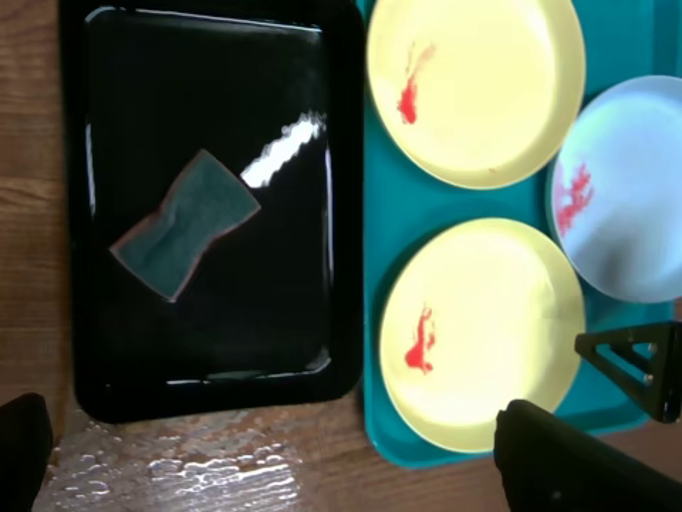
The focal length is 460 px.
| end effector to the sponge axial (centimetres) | 20.7 |
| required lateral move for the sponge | left |
